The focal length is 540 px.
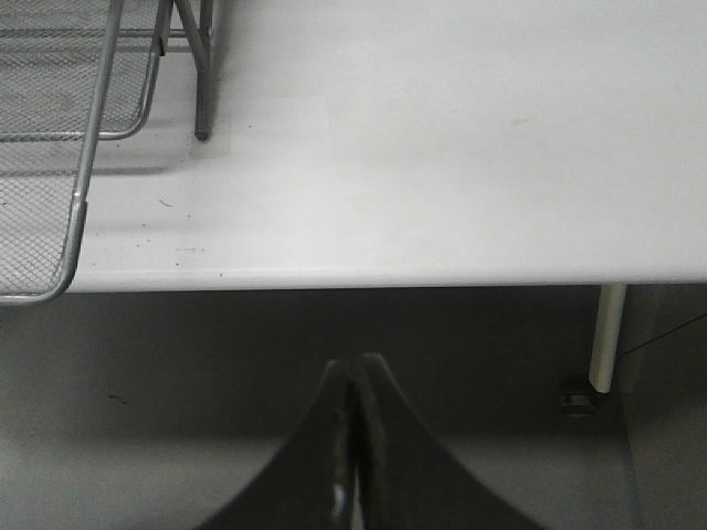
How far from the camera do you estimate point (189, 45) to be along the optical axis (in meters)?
0.411

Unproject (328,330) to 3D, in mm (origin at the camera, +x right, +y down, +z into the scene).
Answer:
(-44, 159, 1103)

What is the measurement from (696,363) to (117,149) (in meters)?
0.730

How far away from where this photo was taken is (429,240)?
386 millimetres

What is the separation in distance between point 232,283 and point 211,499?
78.2 centimetres

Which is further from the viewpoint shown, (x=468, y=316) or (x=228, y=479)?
(x=468, y=316)

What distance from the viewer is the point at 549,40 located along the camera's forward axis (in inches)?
17.74

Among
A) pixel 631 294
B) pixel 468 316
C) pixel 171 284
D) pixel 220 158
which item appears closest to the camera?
pixel 171 284

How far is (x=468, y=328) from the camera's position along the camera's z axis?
1099mm

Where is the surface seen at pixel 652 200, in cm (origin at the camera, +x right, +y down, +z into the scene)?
(21.6, -3.7, 39.2)

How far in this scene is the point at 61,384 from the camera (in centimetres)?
108.9

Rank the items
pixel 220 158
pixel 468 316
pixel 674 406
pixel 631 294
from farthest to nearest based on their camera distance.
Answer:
pixel 468 316, pixel 631 294, pixel 674 406, pixel 220 158

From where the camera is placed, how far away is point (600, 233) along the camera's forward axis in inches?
15.10

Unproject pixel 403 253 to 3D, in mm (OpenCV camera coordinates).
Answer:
(38, 1, 383)

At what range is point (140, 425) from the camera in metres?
1.055

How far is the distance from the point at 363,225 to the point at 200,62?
182 millimetres

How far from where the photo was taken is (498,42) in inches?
17.77

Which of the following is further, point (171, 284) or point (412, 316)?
point (412, 316)

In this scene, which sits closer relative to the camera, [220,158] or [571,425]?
[220,158]

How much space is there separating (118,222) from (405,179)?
0.695 feet

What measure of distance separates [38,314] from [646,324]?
1.147 m

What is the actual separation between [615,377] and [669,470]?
0.691 ft

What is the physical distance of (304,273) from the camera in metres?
0.379
